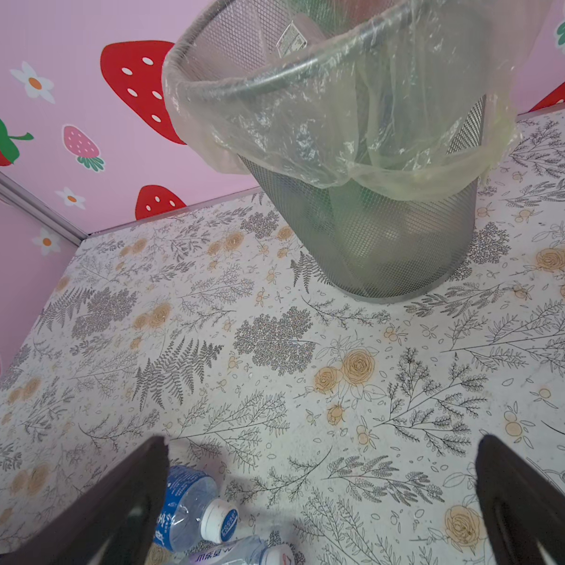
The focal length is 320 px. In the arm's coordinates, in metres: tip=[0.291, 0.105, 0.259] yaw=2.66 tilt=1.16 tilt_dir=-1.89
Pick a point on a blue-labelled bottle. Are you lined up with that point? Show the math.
Blue-labelled bottle: at (197, 516)
Spot straight below the gripper: (423, 514)
Gap right in the picture ≈ -0.210 m
Gap up in the picture ≈ -0.002 m
Picture right, in the arm's axes = (cos(yaw), sin(yaw)) = (cos(2.66), sin(2.66)) = (-0.886, 0.463)
Picture up, in the arm's axes = (-sin(yaw), cos(yaw)) = (-0.463, -0.886)
Move = gap right × picture right + gap up × picture up = -0.210 × (-0.886, 0.463) + (-0.002) × (-0.463, -0.886) = (0.187, -0.095) m
Goal = tip + move = (0.291, 0.105) + (0.187, -0.095) = (0.478, 0.010) m
Distance to move = √(0.187² + (-0.095)²) = 0.210 m
Lined up (within 0.02 m)? 0.210 ≥ 0.02, so no
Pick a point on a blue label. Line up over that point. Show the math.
Blue label: at (181, 479)
Spot straight below the gripper: (423, 514)
Gap right in the picture ≈ -0.230 m
Gap up in the picture ≈ 0.028 m
Picture right, in the arm's axes = (cos(yaw), sin(yaw)) = (cos(2.66), sin(2.66)) = (-0.886, 0.463)
Picture up, in the arm's axes = (-sin(yaw), cos(yaw)) = (-0.463, -0.886)
Move = gap right × picture right + gap up × picture up = -0.230 × (-0.886, 0.463) + 0.028 × (-0.463, -0.886) = (0.191, -0.131) m
Goal = tip + move = (0.291, 0.105) + (0.191, -0.131) = (0.482, -0.026) m
Distance to move = √(0.191² + (-0.131)²) = 0.232 m
Lined up before moving (within 0.02 m)? 0.232 ≥ 0.02, so no
